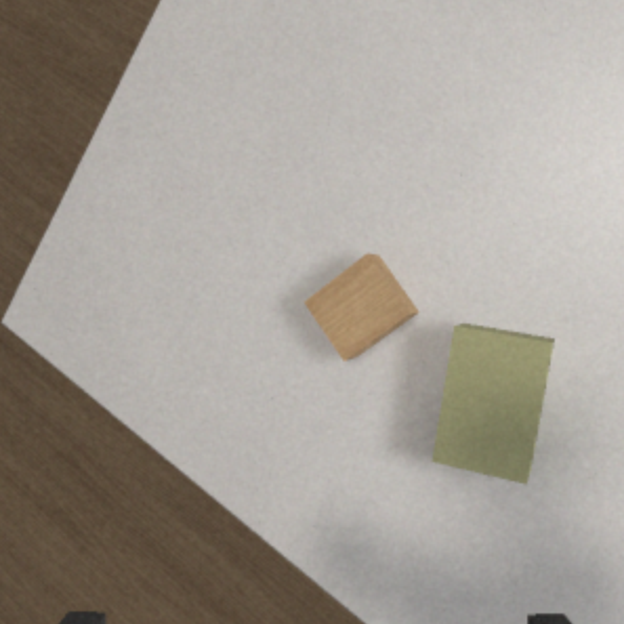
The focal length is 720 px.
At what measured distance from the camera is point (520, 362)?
0.345 meters

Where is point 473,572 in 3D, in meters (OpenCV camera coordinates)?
(0.088, 0.142, 0.386)

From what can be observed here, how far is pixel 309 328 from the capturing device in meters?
0.416

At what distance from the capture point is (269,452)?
428 mm

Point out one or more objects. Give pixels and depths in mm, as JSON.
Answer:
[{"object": "block", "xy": [492, 402], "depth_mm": 350}]

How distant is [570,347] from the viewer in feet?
1.197

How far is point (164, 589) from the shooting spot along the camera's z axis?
148.5cm

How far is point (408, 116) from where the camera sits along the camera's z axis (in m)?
0.391

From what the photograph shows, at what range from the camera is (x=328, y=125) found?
1.338ft

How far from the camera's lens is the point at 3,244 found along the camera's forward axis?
1.605 metres
